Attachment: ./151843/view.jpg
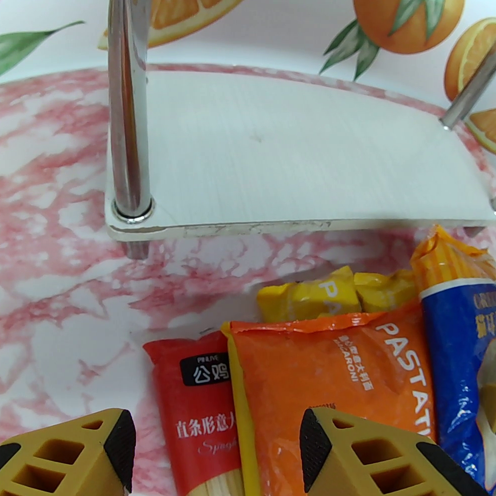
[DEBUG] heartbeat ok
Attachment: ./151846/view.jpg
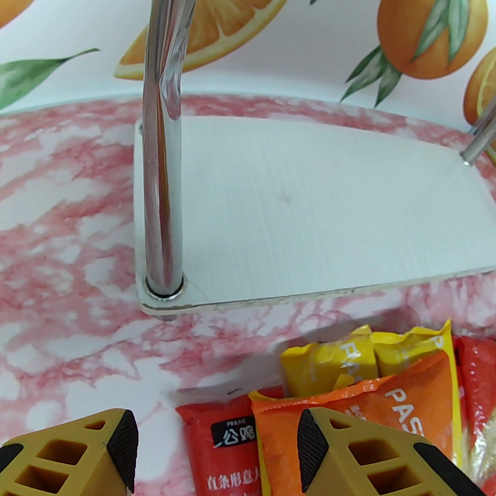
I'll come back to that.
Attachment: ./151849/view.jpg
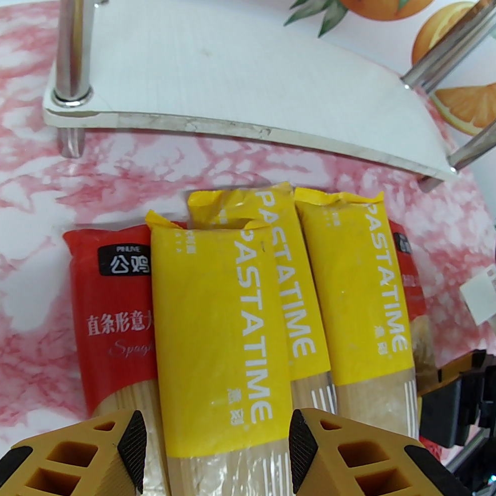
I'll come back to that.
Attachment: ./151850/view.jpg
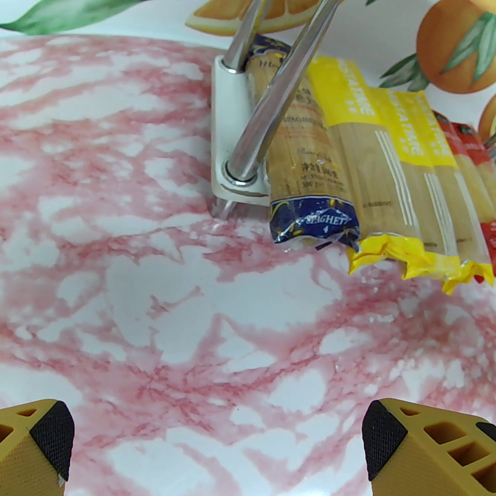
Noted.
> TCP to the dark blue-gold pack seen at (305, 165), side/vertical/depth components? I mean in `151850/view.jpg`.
Right by 8.1 cm, up by 3.4 cm and forward by 18.5 cm
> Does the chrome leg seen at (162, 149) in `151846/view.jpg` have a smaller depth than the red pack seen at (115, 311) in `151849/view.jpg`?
Yes
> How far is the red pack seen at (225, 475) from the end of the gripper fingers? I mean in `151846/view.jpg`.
Approximately 16.5 cm
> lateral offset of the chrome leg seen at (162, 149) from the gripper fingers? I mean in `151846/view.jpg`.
Left by 1.0 cm
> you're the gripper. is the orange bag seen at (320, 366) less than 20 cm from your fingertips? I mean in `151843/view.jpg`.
Yes
